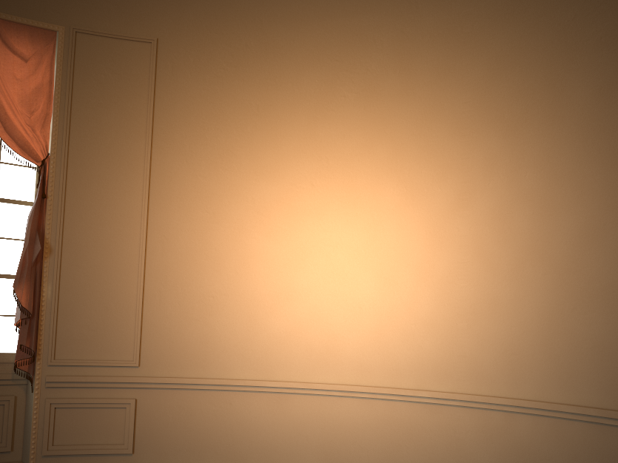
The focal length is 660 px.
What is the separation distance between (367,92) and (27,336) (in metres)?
3.36

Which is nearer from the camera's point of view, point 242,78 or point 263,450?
point 263,450

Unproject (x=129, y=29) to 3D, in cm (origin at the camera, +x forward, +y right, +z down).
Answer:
(584, -153, -172)

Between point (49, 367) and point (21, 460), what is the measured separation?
0.84 metres

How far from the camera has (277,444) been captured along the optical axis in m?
5.30

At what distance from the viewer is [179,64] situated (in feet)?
19.2

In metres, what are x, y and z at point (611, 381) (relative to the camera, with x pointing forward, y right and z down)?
(3.91, 1.87, 0.92)

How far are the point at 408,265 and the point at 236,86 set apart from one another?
86.2 inches

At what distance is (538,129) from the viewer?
15.1ft

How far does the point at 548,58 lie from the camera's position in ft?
15.2

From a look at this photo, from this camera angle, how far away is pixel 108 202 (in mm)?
5603

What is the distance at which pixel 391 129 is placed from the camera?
5376mm

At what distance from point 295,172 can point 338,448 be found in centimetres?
231

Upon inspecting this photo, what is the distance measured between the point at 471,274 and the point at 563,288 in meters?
0.72

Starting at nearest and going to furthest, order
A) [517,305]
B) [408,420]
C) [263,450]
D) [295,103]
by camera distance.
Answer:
[517,305]
[408,420]
[263,450]
[295,103]

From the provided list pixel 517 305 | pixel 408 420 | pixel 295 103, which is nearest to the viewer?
pixel 517 305

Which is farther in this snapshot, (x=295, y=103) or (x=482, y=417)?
(x=295, y=103)

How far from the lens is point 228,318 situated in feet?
18.1

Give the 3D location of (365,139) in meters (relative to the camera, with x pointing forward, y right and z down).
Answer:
(5.47, 0.47, -0.76)

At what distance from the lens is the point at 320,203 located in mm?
5525

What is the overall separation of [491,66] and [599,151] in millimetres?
1145

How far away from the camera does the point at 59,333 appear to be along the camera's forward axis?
5356 mm
